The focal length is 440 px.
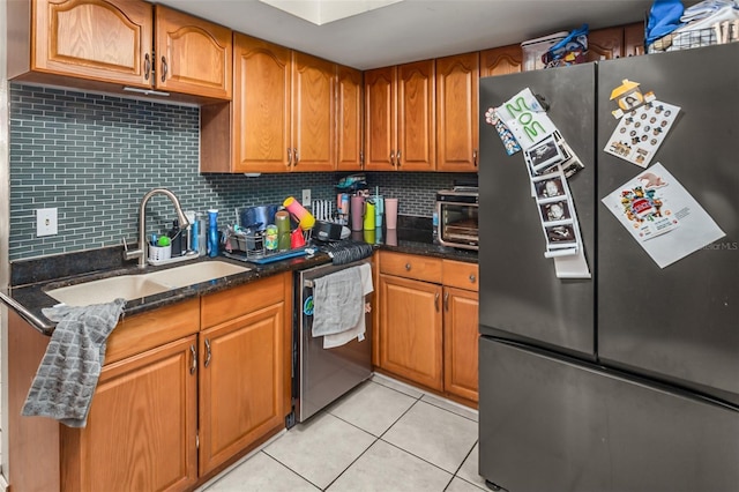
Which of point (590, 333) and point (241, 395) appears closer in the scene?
point (590, 333)

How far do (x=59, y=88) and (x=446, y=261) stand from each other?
195cm

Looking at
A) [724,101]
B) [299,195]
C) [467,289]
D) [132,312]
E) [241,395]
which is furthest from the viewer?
[299,195]

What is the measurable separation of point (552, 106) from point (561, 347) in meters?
0.85

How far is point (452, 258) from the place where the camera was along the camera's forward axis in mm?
2400

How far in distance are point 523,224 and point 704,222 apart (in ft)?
1.75

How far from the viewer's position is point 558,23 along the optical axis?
6.93 ft

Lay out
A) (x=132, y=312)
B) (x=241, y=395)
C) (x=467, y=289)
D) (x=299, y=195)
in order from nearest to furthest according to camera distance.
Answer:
(x=132, y=312), (x=241, y=395), (x=467, y=289), (x=299, y=195)

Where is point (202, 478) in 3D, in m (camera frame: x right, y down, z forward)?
(-0.70, 0.98, 1.88)

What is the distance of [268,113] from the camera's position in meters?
2.39

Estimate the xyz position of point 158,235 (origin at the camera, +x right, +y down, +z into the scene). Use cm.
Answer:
(-106, -6, 224)

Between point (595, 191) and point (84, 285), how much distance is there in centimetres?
202

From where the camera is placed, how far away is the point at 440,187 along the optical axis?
3090mm

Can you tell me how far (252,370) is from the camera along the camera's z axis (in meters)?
2.03

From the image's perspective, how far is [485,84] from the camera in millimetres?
1708

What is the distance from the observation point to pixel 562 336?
5.24 ft

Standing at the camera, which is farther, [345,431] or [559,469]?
[345,431]

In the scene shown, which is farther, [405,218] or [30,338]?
[405,218]

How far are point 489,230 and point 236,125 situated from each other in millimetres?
1355

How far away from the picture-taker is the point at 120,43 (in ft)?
5.76

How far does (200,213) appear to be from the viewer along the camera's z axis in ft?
7.98

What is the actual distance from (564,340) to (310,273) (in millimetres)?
1209

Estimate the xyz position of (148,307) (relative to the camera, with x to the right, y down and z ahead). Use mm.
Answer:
(-766, 214, 1541)
